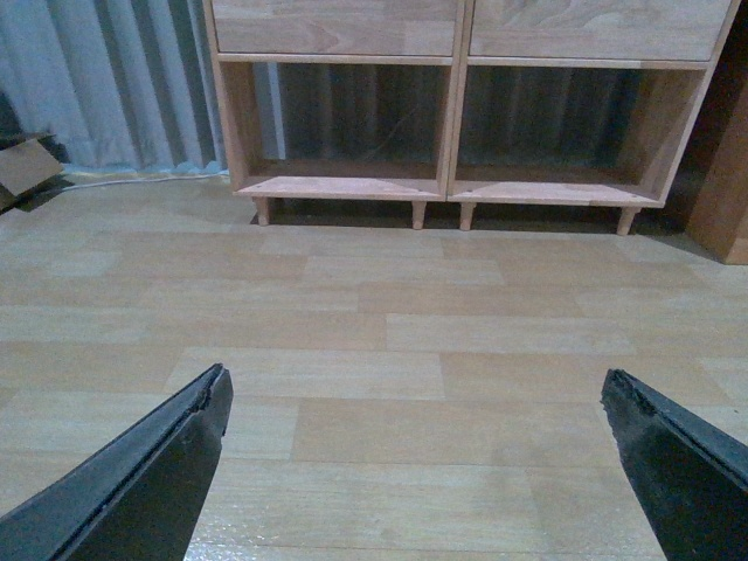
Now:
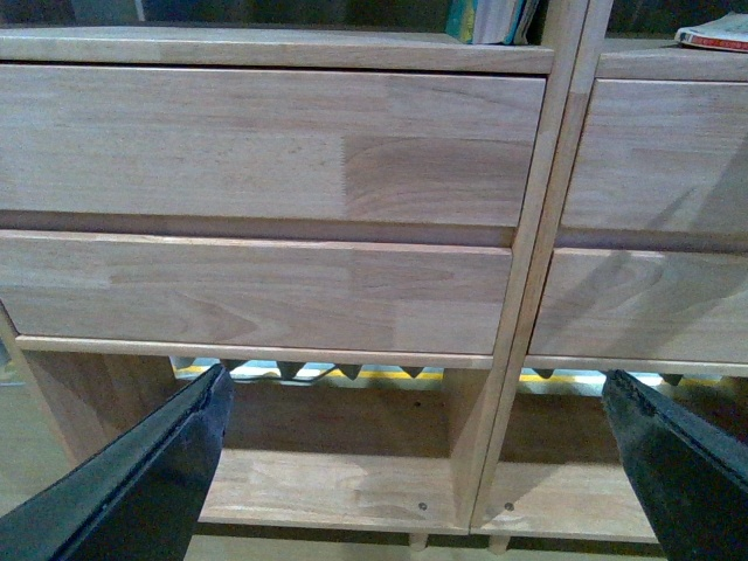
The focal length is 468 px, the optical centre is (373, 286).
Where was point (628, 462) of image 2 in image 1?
on the gripper
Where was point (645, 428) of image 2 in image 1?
on the gripper
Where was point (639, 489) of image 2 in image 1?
on the gripper
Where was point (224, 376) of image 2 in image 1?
on the gripper
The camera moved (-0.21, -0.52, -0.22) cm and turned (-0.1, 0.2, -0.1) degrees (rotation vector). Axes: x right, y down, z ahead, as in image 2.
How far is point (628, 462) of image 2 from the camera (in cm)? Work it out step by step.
In image 1: it moves with the camera, so can't triangulate
Depth by eye ~ 9.2 cm
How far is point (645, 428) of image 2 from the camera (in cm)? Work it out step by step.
In image 1: it moves with the camera, so can't triangulate
Depth by eye ~ 8.6 cm
